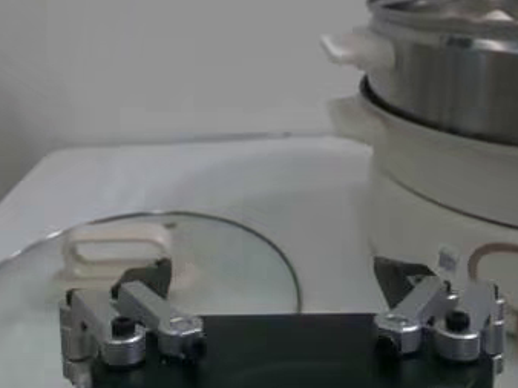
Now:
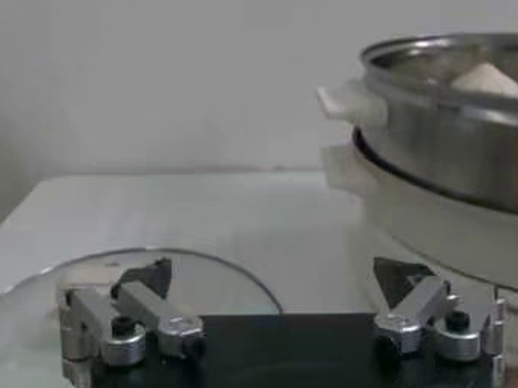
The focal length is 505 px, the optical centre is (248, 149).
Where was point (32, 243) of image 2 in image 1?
[39, 211]
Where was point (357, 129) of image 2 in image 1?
[365, 78]
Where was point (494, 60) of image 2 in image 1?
[505, 8]
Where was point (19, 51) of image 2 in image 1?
[19, 22]
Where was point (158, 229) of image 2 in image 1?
[165, 195]
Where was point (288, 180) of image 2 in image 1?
[296, 145]
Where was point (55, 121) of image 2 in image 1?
[59, 93]
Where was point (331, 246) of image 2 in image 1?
[341, 206]
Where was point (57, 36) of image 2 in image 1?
[57, 5]
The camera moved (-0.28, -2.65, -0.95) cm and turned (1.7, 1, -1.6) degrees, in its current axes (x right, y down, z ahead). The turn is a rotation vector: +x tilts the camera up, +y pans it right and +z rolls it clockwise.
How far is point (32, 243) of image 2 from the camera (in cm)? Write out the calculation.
Same point in image 1: (39, 211)
Lens distortion: small
With the camera's turn undone = (39, 211) rotated by (-1.7, -1, 1.6) degrees = (26, 221)
Parallax in y = 221 - 243 = -22 px
Pixels from centre = 221 - 149 = 72 px
Depth = (focal length * move down - pixels from centre * move ahead) / parallax = (505 * (-2.65) - 72 * (-0.95)) / (-22) = (-1338.25 - (-68.4)) / (-22) = -1269.85 / (-22) = 57.7 cm
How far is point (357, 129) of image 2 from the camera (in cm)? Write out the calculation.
Same point in image 1: (365, 78)
Lens distortion: small
With the camera's turn undone = (365, 78) rotated by (-1.7, -1, 1.6) degrees = (357, 97)
Parallax in y = 97 - 129 = -32 px
Pixels from centre = 97 - 149 = -52 px
Depth = (focal length * move down - pixels from centre * move ahead) / parallax = (505 * (-2.65) - (-52) * (-0.95)) / (-32) = (-1338.25 - 49.4) / (-32) = -1387.65 / (-32) = 43.4 cm
